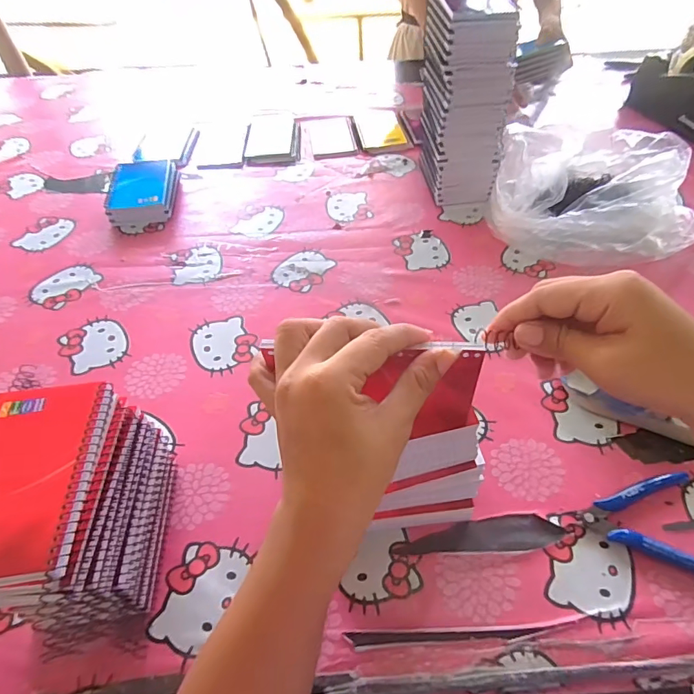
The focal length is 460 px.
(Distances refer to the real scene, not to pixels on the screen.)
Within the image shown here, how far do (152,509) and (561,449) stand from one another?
378mm

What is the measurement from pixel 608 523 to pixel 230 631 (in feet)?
1.071

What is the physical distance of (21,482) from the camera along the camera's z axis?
0.302 m

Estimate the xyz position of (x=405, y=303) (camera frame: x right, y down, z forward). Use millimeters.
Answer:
(76, -57, 577)

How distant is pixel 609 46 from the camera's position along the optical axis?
1496 millimetres

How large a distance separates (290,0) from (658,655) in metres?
1.809

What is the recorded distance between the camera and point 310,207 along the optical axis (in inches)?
28.44

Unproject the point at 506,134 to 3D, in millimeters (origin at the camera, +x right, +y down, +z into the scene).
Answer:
(241, -320, 665)

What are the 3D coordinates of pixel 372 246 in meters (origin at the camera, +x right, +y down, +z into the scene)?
(0.038, -0.145, 0.650)

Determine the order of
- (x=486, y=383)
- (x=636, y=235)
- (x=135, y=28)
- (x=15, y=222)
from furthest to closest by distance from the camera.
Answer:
(x=135, y=28), (x=15, y=222), (x=636, y=235), (x=486, y=383)

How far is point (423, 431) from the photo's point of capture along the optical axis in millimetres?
322

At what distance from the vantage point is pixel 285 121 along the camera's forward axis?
89.1 centimetres

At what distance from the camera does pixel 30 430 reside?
0.329 meters

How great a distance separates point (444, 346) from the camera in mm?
258

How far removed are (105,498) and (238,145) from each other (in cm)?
71.3

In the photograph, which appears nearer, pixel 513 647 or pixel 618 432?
pixel 513 647

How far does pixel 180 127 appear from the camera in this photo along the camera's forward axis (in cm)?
90.5

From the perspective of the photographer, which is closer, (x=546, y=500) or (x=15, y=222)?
(x=546, y=500)

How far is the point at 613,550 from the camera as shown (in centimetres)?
38.7

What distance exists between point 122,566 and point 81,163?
0.772m

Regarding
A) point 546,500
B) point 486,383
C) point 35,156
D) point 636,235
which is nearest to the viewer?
point 546,500

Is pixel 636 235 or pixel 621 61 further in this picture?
pixel 621 61

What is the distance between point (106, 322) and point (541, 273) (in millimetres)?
572
